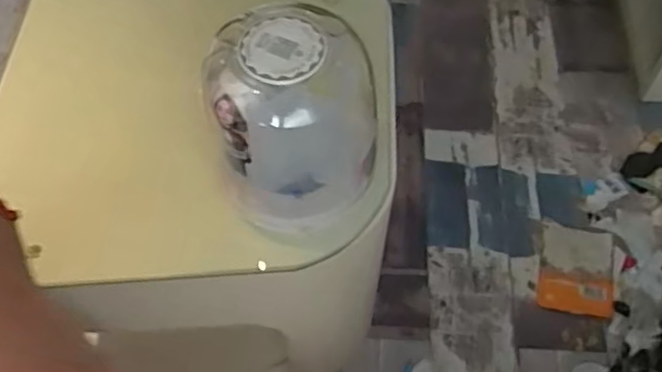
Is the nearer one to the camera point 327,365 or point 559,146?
point 327,365

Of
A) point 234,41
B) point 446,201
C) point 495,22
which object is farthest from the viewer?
point 495,22

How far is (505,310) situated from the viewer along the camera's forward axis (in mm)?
1224

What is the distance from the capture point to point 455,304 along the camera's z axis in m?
1.249

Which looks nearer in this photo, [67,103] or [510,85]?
[67,103]

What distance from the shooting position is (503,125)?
4.653 feet

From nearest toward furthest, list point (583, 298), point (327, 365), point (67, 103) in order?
point (67, 103), point (327, 365), point (583, 298)

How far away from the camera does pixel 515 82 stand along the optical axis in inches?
57.61

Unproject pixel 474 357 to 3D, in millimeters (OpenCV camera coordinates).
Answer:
(265, 315, 1189)

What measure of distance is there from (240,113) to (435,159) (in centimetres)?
84.3

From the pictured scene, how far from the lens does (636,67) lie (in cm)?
143.2

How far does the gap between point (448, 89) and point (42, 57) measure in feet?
2.819

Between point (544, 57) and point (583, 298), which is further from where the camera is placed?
point (544, 57)

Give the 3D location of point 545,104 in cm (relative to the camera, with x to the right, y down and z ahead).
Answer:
(47.8, -18.1, 143.8)

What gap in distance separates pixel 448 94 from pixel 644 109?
1.375 feet

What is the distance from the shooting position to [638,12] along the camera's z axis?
1.451 metres

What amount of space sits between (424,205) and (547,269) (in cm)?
27.5

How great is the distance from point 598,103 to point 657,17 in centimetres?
20.9

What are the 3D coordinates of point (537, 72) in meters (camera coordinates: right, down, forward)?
(0.470, -0.259, 1.473)

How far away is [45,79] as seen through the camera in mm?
966

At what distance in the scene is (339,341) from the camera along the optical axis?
3.380 feet

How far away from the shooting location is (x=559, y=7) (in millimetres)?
1551

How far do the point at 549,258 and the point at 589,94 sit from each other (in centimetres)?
40.8
